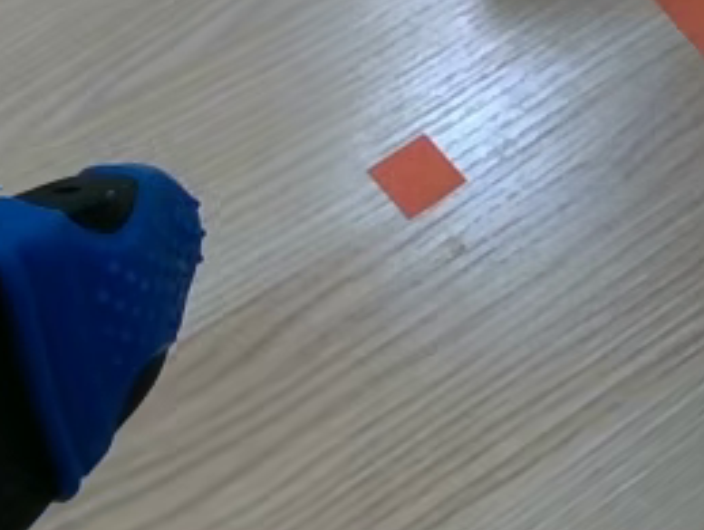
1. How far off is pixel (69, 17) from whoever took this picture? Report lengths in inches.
approximately 13.0 in
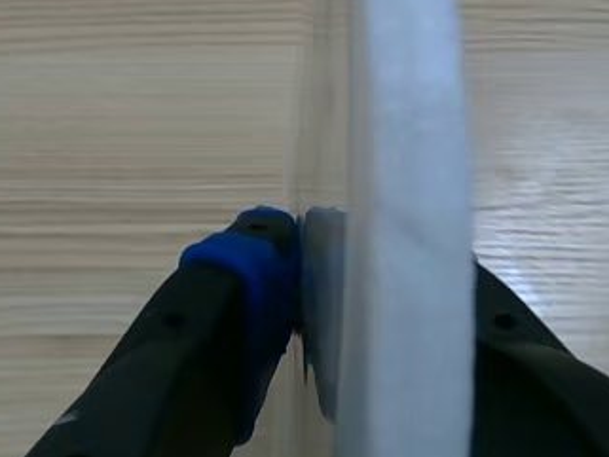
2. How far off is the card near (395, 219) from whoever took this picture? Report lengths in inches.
approximately 3.1 in
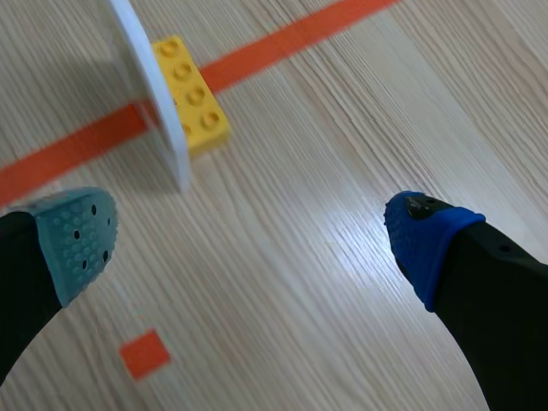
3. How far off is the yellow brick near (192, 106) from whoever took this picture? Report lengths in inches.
approximately 8.0 in
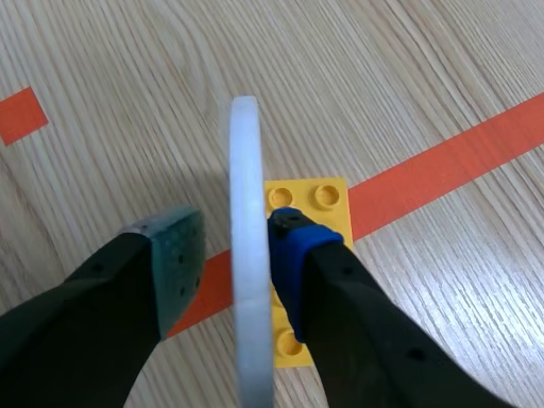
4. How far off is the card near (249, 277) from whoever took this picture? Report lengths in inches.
approximately 3.0 in
